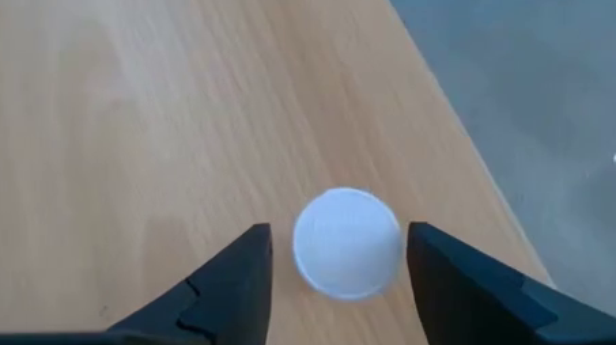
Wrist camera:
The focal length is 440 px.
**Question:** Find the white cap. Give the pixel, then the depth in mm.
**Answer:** (346,242), 103 millimetres

